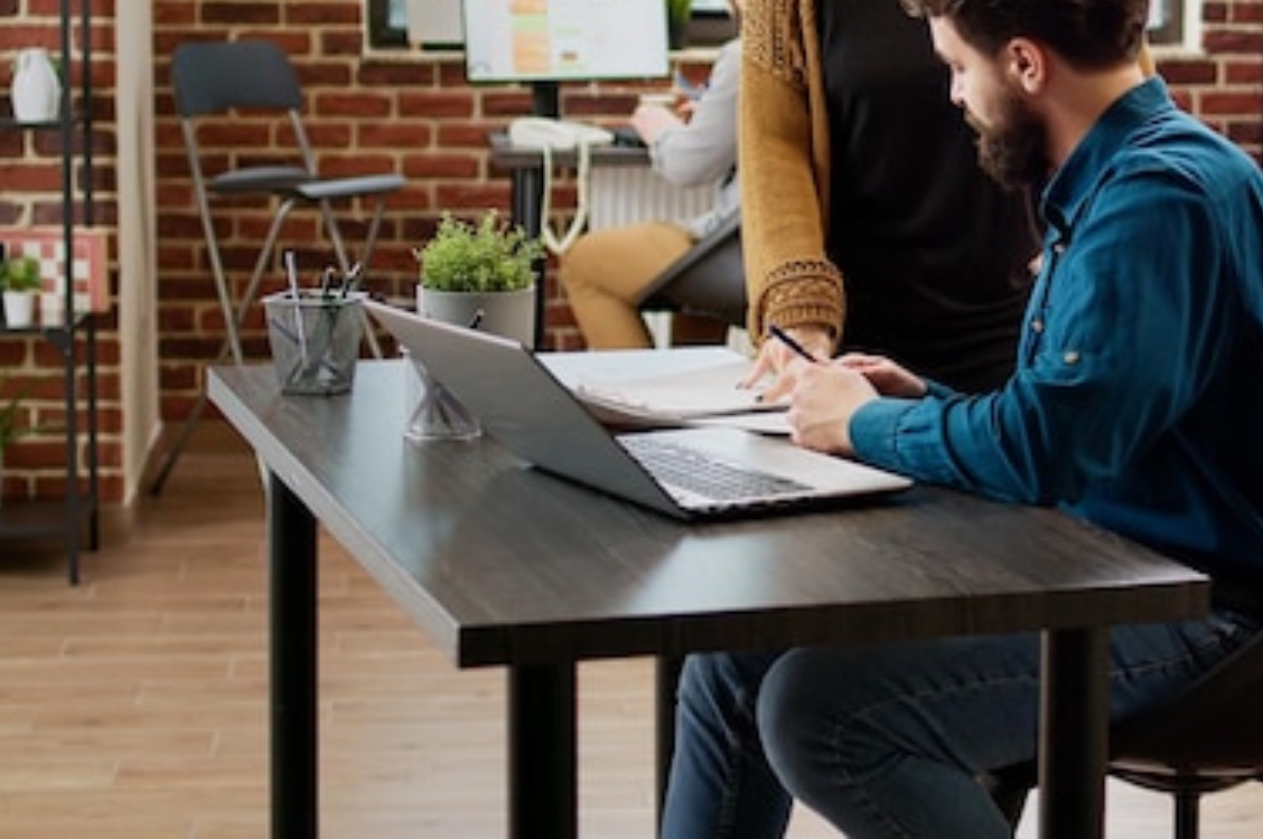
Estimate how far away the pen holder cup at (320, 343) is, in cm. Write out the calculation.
Endpoints: (315, 289), (315, 396)
Physical size: about 11.5 cm
Apparent size = 396 - 289 = 107 px
Focal length: about 3130 px
Depth = focal length * physical size / apparent size = 3130 * 11.5 / 107 = 336.4 cm
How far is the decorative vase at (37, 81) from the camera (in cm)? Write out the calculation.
Endpoints: (36, 48), (36, 124)
Physical size: about 15.5 cm
Apparent size = 124 - 48 = 76 px
Depth = focal length * physical size / apparent size = 3130 * 15.5 / 76 = 638.4 cm
